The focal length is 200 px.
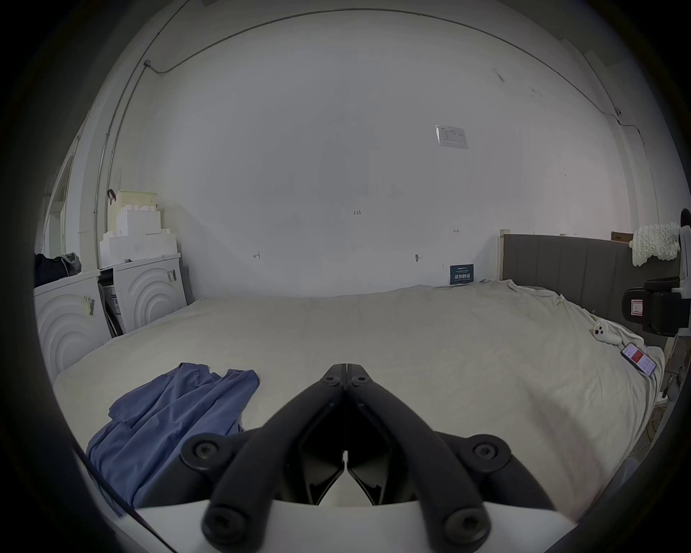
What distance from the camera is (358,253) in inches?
46.22

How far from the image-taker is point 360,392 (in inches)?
3.20

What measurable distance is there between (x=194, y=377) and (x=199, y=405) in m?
0.147

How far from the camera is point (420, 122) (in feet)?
3.280

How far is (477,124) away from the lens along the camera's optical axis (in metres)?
0.965

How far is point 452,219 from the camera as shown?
1.115 metres

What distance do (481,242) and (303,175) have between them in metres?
1.194

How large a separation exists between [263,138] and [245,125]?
0.679 feet

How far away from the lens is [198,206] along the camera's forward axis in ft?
3.762

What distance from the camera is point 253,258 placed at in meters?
1.202

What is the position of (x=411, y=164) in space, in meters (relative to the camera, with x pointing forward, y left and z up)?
(1.064, -0.390, 0.673)

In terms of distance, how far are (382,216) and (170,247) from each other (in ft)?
4.730

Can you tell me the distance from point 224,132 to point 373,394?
1.679m

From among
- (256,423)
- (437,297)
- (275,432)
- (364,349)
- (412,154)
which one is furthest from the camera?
(412,154)

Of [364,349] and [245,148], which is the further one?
[245,148]

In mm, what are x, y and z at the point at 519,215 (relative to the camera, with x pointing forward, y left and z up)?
(1073, -1242, 445)

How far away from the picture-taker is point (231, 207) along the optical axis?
3.752ft

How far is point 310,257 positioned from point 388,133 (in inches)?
35.90

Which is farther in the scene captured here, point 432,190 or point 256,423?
point 432,190

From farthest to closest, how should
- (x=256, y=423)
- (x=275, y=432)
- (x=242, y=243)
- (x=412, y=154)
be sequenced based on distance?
(x=242, y=243)
(x=412, y=154)
(x=256, y=423)
(x=275, y=432)

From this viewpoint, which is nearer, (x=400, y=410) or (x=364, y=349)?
(x=400, y=410)

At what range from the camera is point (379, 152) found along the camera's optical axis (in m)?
1.056

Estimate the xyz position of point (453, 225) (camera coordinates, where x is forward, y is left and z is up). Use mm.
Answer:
(1122, -658, 315)
